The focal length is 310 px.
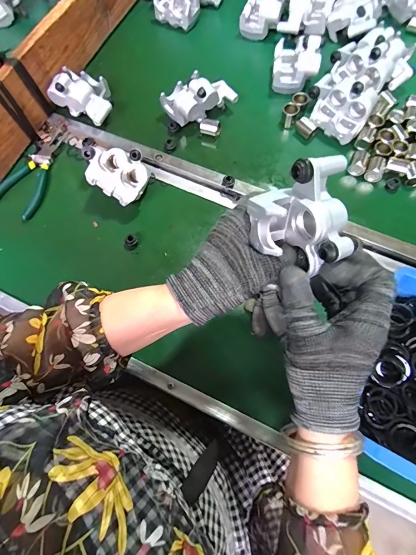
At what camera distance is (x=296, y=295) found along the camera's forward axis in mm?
240

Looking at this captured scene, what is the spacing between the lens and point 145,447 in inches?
13.81

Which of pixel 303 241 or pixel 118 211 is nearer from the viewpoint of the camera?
pixel 303 241

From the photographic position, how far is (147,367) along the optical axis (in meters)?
0.387

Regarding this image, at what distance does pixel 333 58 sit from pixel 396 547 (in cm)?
115.1

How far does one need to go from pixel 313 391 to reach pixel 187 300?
11.6 cm

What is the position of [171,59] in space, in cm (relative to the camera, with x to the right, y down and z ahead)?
(-7.5, -44.8, 64.0)

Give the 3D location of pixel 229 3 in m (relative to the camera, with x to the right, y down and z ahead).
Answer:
(0.043, -0.534, 0.608)

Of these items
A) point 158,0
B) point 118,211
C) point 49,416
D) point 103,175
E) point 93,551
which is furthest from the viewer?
point 158,0

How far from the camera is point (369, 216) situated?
46.0 centimetres

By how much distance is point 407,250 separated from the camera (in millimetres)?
417

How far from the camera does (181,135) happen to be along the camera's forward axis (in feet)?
1.698

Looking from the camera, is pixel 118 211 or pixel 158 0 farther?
pixel 158 0

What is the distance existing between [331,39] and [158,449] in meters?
0.697

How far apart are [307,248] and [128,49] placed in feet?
1.939

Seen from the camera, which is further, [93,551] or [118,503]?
[118,503]

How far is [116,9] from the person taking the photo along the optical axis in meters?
0.567

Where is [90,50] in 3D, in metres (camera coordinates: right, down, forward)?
(-0.206, -0.398, 0.547)

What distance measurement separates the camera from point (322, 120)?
0.473 metres

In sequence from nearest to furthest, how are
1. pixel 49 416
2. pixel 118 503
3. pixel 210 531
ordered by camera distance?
pixel 118 503 < pixel 49 416 < pixel 210 531

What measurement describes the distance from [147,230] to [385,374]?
1.172ft

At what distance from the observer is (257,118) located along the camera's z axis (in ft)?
1.689

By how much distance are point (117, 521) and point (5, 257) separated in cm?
38.9
